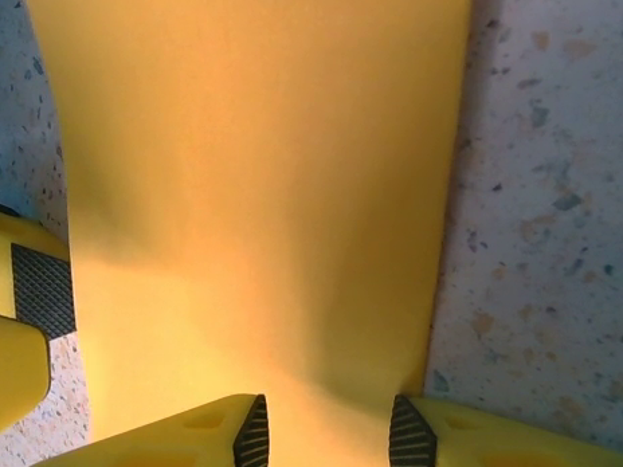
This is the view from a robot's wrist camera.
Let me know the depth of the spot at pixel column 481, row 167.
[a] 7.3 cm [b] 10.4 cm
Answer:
a
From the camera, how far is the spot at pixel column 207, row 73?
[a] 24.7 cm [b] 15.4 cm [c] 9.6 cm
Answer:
c
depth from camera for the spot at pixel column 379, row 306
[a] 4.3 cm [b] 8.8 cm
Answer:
b
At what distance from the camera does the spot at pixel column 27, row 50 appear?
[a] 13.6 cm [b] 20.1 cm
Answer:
a
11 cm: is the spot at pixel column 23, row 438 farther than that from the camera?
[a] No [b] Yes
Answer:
b
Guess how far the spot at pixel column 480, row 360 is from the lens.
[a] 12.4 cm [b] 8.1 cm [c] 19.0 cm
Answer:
b
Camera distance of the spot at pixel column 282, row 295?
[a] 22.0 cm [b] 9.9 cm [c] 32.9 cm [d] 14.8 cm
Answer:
b
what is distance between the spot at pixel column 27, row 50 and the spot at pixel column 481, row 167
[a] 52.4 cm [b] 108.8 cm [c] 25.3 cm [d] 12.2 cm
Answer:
d
